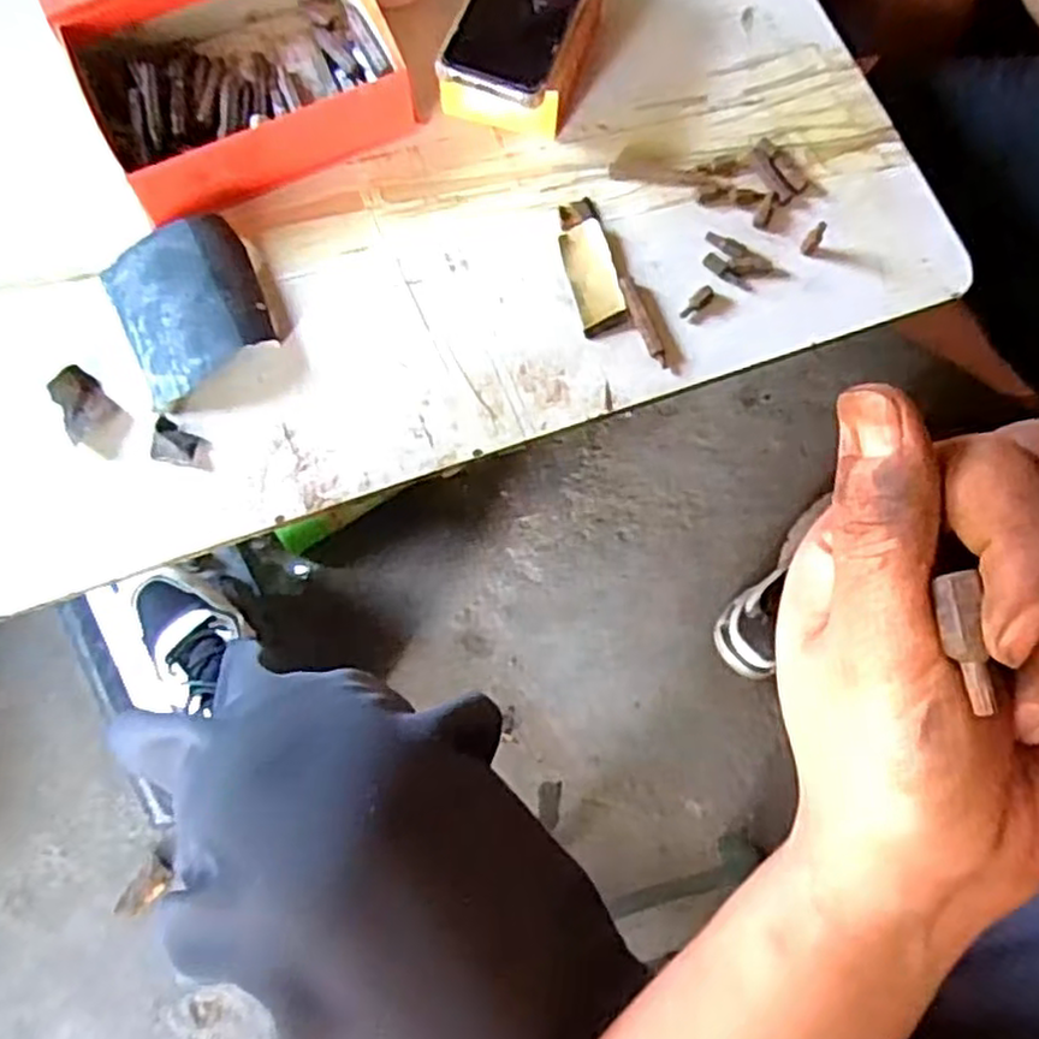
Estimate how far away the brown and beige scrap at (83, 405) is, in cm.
53.2
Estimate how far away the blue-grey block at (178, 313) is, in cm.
54.9
